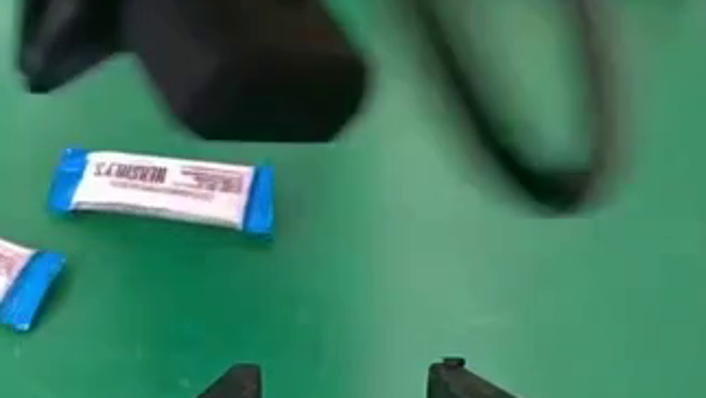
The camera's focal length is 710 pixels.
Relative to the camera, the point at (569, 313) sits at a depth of 27.5 centimeters.
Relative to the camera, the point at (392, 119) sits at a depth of 33.0 centimeters.
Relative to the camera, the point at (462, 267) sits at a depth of 28.4 centimeters.
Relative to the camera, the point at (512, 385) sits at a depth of 25.6 centimeters.
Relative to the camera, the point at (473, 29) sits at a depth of 36.8 centimeters.
